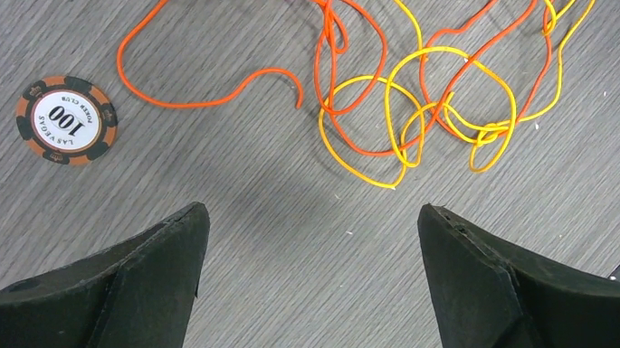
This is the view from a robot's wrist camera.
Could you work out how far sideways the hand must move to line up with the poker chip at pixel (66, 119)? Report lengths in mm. left 113 mm
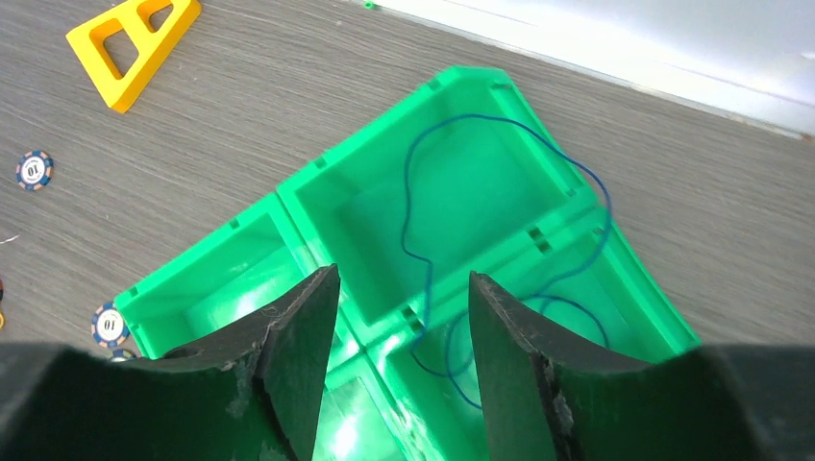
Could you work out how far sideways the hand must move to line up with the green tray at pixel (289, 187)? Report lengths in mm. left 76 mm
